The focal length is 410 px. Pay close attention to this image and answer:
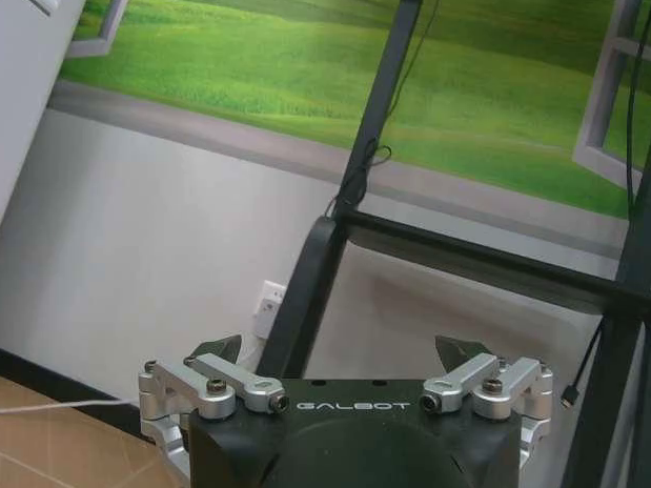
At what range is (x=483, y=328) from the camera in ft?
2.79

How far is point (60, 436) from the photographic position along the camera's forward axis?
829mm

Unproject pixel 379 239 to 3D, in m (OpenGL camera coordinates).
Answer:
(0.088, 0.008, -0.678)

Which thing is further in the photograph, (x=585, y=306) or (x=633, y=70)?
(x=633, y=70)

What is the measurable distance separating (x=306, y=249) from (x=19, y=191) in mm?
876

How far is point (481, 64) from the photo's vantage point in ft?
3.03

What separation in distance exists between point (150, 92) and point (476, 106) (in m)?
0.79

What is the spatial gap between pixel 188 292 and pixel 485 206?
693 millimetres

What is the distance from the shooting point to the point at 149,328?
37.83 inches

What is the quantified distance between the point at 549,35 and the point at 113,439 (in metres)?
1.31

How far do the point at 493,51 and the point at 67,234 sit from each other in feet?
3.64

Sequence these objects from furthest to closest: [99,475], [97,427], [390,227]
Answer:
[97,427], [99,475], [390,227]

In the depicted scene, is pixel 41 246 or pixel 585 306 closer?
pixel 585 306

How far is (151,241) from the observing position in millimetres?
989

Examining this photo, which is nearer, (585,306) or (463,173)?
(585,306)

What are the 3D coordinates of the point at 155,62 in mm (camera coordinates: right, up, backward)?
(-439, 468, -1051)

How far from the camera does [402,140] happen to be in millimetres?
928

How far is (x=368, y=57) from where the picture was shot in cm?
96.5

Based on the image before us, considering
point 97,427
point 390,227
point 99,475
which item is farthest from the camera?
point 97,427

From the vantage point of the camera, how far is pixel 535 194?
34.22 inches

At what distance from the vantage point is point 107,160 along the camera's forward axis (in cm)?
103.5

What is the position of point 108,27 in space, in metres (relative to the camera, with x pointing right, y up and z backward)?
(-0.577, 0.577, -1.085)

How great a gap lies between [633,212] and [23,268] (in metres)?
1.36
